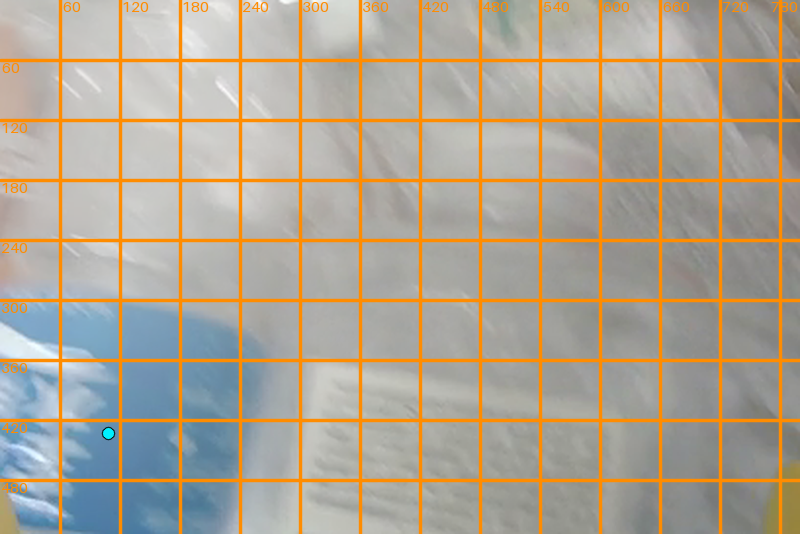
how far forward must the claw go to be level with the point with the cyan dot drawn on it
0.049 m.
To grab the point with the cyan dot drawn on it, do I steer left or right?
Left.
